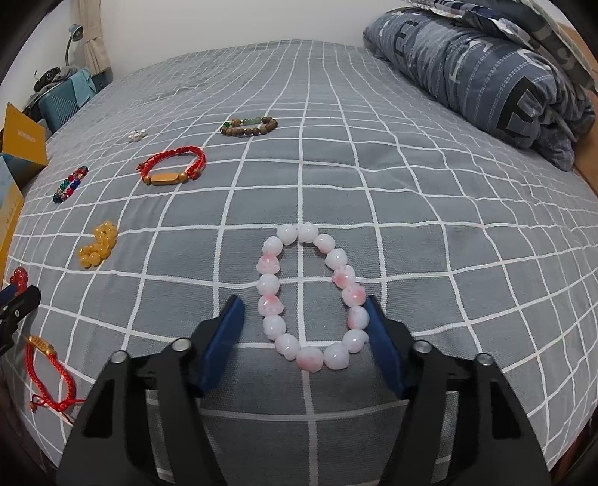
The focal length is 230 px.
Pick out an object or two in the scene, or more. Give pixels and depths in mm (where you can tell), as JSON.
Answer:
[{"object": "pink-and-white bead bracelet", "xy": [310, 295]}, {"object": "woven red cord bracelet", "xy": [173, 168]}, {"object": "grey bedspread", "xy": [411, 231], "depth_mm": 140}]

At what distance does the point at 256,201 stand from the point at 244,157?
2.43 inches

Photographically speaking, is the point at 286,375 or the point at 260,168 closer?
the point at 286,375

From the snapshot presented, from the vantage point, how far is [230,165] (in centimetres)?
17.9

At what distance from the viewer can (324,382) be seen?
8.7 centimetres

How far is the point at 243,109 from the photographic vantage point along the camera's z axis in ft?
0.927

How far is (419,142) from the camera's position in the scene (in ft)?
0.706

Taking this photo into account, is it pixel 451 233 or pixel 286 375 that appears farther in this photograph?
pixel 451 233

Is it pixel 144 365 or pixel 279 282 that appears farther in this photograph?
pixel 279 282

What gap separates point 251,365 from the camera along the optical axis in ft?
0.298

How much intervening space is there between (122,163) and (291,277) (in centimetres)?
24.5

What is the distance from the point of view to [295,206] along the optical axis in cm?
15.1

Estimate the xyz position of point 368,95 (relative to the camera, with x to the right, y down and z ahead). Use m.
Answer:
(0.123, -0.289, 0.370)

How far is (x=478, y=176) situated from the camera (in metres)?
0.183

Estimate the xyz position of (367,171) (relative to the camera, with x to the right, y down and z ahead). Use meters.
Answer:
(0.052, -0.060, 0.181)

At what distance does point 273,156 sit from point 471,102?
1.507ft

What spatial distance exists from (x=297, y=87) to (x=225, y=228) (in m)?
0.408

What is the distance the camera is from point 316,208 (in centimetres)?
15.1
